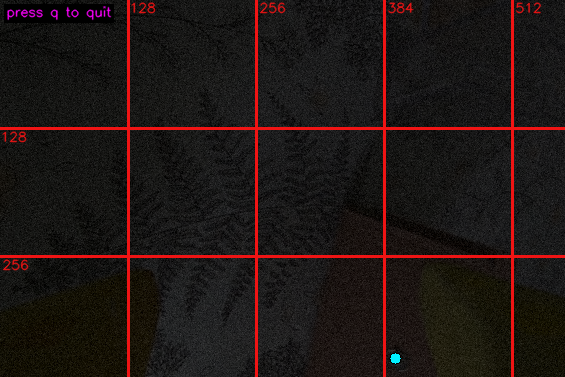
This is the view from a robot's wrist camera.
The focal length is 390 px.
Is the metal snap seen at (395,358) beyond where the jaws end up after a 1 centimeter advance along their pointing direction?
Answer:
yes
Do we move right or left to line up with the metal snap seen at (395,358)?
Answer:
It's right for the metal snap seen at (395,358).
